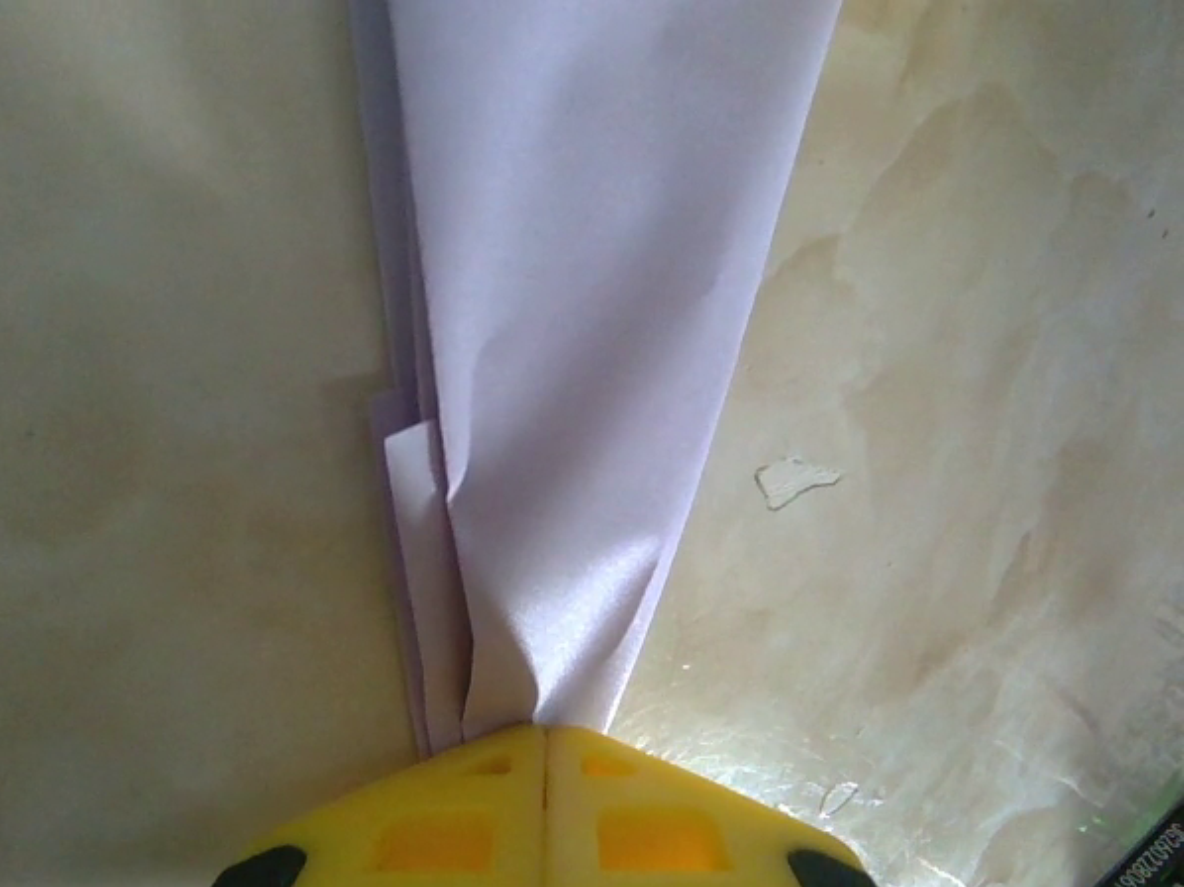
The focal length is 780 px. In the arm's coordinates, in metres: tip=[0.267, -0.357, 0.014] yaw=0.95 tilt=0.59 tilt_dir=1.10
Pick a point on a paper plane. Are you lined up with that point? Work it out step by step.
Paper plane: pixel (591, 297)
Going straight down, the gripper lands at: (538, 760)
Offset right in the picture ~ 0.003 m
Offset up in the picture ~ 0.055 m
Picture right, in the arm's axes = (cos(yaw), sin(yaw)) = (cos(0.95), sin(0.95)) = (0.582, 0.813)
Picture up, in the arm's axes = (-sin(yaw), cos(yaw)) = (-0.813, 0.582)
Move = offset right * picture right + offset up * picture up = 0.003 * (0.582, 0.813) + 0.055 * (-0.813, 0.582) = (-0.043, 0.034) m
Goal = tip + move = (0.267, -0.357) + (-0.043, 0.034) = (0.224, -0.323) m
Distance to move = sqrt((-0.043)**2 + 0.034**2) = 0.055 m
Lined up (within 0.02 m)? 0.055 >= 0.02, so no
